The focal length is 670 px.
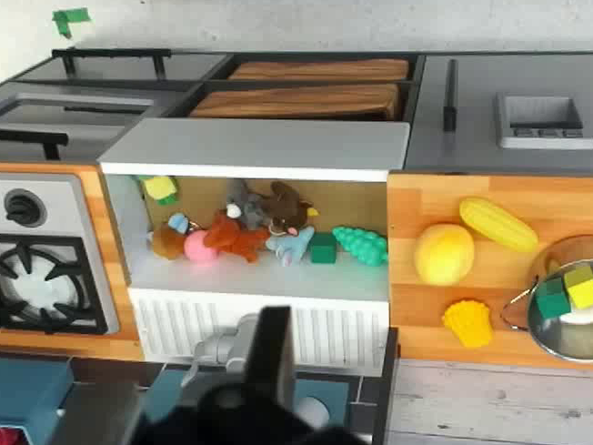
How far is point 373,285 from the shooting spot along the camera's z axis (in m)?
0.823

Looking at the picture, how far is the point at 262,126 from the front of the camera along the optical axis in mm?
891

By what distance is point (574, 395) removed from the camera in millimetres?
798

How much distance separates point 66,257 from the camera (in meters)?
0.853

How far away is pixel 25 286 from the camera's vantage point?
34.67 inches

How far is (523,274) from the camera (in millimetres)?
735

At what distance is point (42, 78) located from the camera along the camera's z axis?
1217 millimetres

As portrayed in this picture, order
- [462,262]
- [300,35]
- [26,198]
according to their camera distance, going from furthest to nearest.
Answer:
[300,35] → [26,198] → [462,262]

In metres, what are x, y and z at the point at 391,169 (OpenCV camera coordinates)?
(0.106, -0.058, 0.736)

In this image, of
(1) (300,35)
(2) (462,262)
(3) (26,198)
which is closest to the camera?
(2) (462,262)

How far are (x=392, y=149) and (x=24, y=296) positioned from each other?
50.2 cm

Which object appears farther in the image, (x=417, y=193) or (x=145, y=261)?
(x=145, y=261)

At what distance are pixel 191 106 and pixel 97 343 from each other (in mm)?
381

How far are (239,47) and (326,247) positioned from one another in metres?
0.541

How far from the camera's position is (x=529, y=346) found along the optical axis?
2.601ft

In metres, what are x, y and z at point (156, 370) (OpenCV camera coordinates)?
(-0.183, 0.197, 0.899)

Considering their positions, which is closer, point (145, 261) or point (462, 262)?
point (462, 262)

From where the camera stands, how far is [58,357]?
0.931 m

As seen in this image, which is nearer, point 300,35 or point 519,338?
point 519,338

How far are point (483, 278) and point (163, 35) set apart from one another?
0.826 m

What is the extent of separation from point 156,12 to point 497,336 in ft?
2.849

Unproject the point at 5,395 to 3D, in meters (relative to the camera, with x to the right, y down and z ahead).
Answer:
(-0.341, 0.206, 0.823)

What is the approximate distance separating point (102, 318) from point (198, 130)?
273mm
